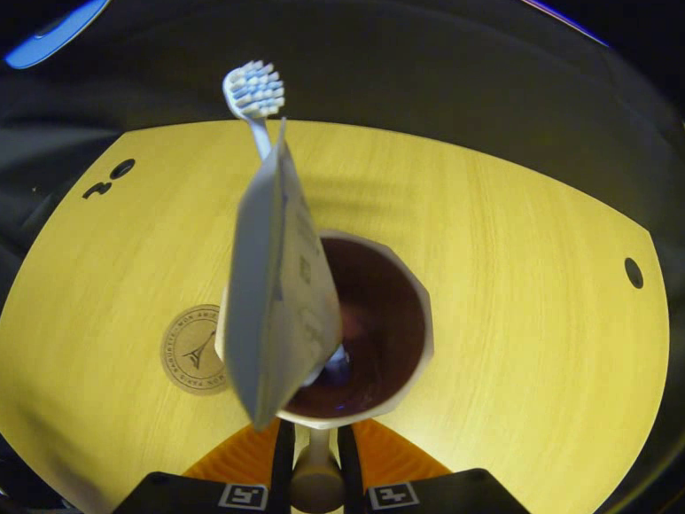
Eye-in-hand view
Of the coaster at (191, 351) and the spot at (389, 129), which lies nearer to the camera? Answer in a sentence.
Between the coaster at (191, 351) and the spot at (389, 129), the lens is nearest to the coaster at (191, 351).

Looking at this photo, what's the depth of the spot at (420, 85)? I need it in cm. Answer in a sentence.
From the viewpoint of this photo, the spot at (420, 85) is 25.2 cm away.

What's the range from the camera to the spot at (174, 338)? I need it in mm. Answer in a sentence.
From where the picture was taken, the spot at (174, 338) is about 225 mm away.

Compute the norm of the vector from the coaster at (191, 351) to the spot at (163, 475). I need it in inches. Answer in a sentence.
A string stretched from the coaster at (191, 351) to the spot at (163, 475) would measure 7.4 in.

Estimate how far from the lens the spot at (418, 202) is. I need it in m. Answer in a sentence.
The camera sees the spot at (418, 202) at a depth of 0.305 m.

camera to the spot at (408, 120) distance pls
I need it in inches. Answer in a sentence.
Seen from the camera, the spot at (408, 120) lies at a depth of 12.6 in.

